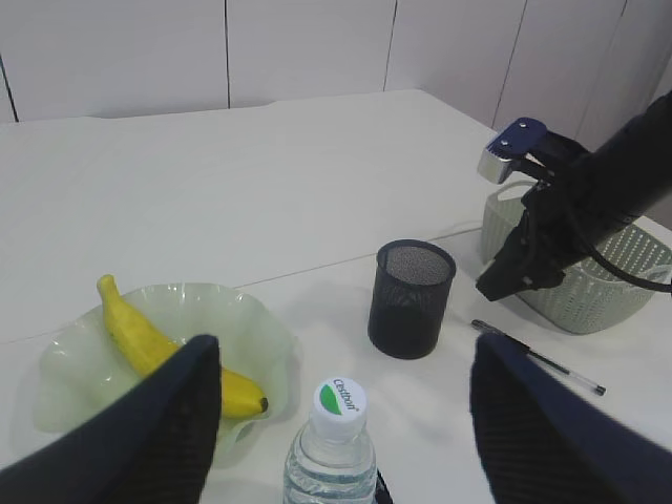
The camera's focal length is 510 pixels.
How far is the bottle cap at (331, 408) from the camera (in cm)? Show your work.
Physical span ≈ 3.0 cm
Endpoints: (312, 407), (366, 411)
Apparent span = √((366 - 312)² + (411 - 407)²) = 54 px
Depth = focal length × physical span / apparent span = 510 × 3.0 / 54 = 28.3 cm
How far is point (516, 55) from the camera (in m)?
1.403
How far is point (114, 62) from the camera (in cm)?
98.1
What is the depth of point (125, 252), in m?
0.676
